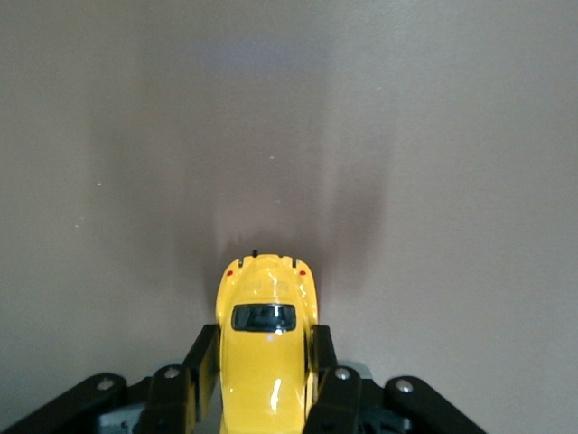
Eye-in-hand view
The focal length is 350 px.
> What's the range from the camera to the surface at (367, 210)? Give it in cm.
16.7
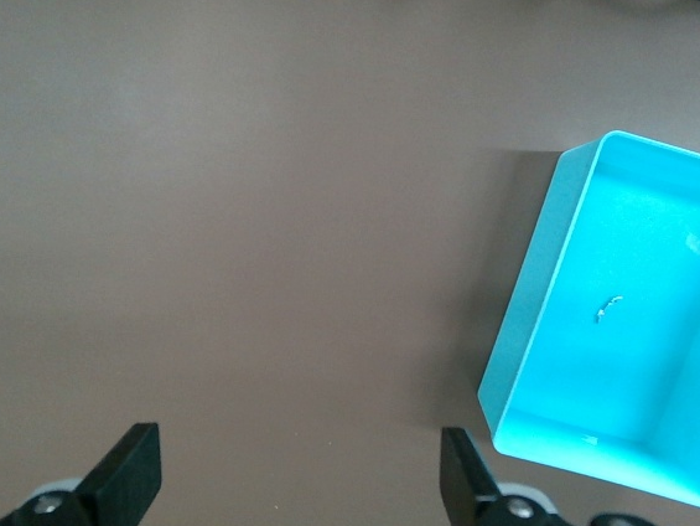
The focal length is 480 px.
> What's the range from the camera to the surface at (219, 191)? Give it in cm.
53.4
